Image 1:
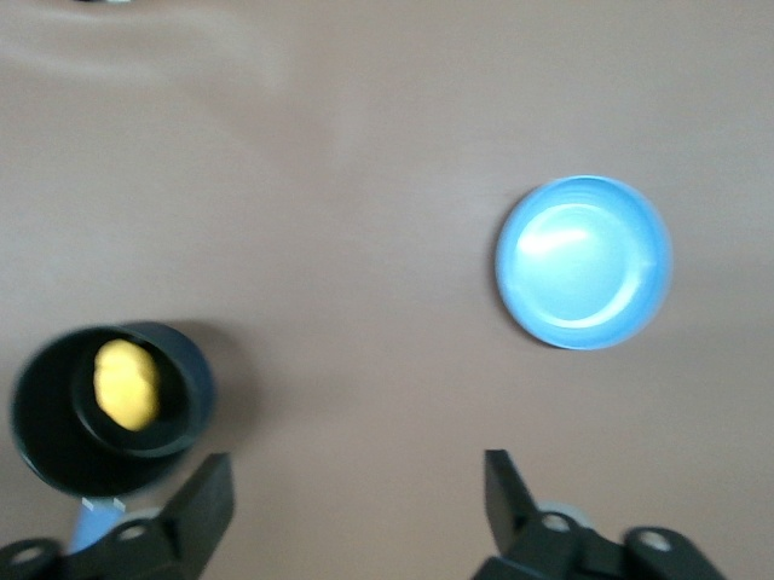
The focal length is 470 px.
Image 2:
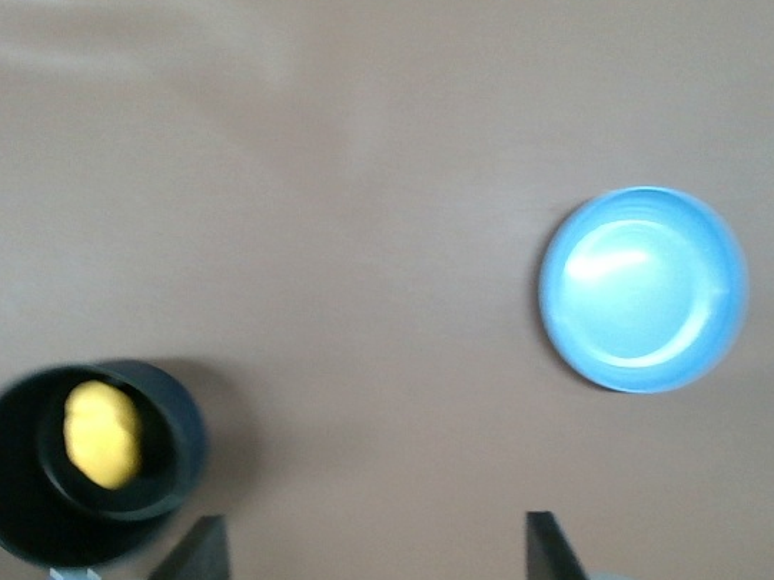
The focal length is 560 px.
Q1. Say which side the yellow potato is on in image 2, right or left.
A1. left

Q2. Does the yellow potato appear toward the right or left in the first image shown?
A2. left

